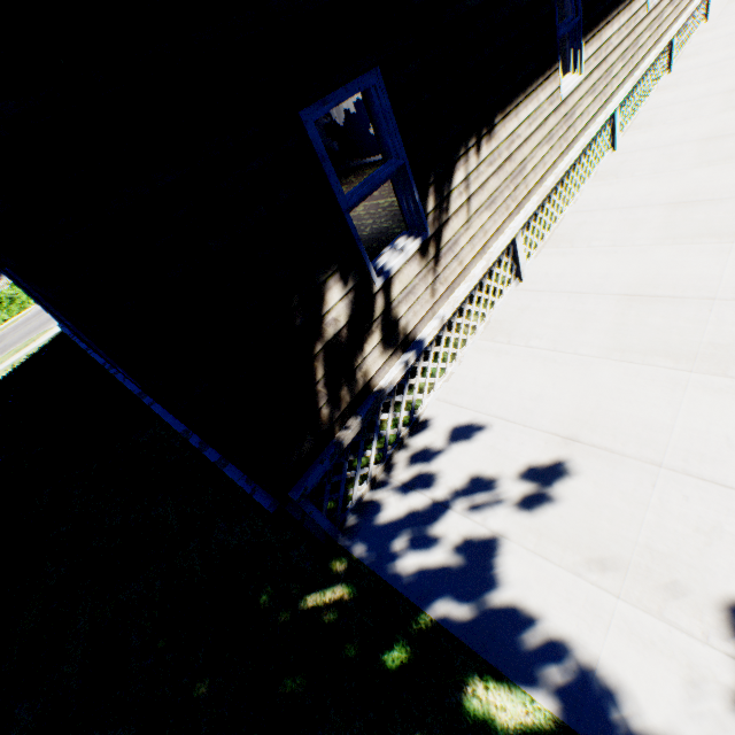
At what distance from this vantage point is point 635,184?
273 inches

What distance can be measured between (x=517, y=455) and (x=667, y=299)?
2.95 m

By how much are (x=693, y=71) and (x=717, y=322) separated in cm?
1039

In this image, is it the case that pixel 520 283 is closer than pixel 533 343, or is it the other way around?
pixel 533 343

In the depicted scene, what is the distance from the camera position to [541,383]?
453cm

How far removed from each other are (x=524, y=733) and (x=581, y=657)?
642mm

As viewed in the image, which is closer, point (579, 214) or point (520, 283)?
point (520, 283)

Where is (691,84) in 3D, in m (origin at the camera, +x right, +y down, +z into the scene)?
(8.14, -7.10, 9.22)

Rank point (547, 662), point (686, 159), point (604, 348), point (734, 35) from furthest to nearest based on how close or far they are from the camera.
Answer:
point (734, 35) > point (686, 159) > point (604, 348) > point (547, 662)

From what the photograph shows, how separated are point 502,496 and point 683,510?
1430 millimetres

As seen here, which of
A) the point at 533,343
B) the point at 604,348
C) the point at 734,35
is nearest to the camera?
the point at 604,348

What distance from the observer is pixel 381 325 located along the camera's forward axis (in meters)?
3.89

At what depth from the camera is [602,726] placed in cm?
239

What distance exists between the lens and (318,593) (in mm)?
3760

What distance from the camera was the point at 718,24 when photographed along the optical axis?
1178 cm

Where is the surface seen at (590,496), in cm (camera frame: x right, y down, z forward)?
(206, 119, 340)

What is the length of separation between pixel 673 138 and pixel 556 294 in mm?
5429

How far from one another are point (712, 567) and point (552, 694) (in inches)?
59.1

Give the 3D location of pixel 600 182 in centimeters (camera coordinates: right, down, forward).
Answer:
(476, -380, 752)

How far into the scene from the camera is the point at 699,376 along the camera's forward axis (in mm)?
3803

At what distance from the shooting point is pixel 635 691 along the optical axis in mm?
2443

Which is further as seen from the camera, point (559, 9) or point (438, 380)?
point (559, 9)

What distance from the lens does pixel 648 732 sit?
2.30 m
